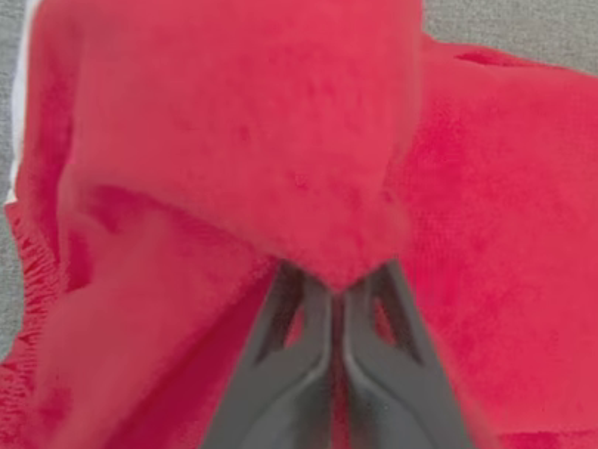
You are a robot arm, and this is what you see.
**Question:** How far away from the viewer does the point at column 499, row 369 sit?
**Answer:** 24.9 centimeters.

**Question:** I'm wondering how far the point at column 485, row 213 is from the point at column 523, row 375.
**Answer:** 5.8 centimeters.

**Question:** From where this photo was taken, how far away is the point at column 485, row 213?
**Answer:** 25.2 centimeters.

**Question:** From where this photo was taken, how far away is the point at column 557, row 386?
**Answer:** 25.9 centimeters.

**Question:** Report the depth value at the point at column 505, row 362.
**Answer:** 25.0 centimeters.

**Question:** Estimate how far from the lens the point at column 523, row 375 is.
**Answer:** 25.3 centimeters.

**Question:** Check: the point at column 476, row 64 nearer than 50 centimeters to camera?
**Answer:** Yes.

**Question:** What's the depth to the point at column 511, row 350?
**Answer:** 25.1 centimeters.

